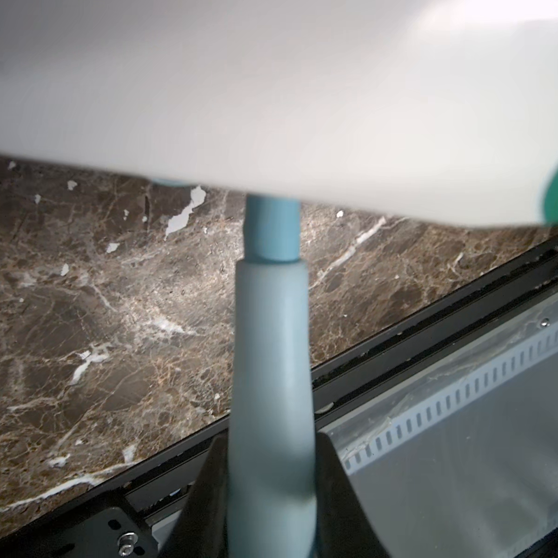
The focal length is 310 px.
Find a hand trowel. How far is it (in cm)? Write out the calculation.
Location: (269, 362)
Edge pixels: (233, 376), (310, 377)
Apparent span = √((310 - 233)² + (377 - 376)²) = 77 px
Real span ≈ 1.8 cm
Distance from the camera = focal length · real span / apparent span = 310 · 1.8 / 77 = 7.2 cm
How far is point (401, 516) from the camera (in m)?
0.34
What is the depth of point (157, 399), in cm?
20.6
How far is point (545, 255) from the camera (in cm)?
27.8
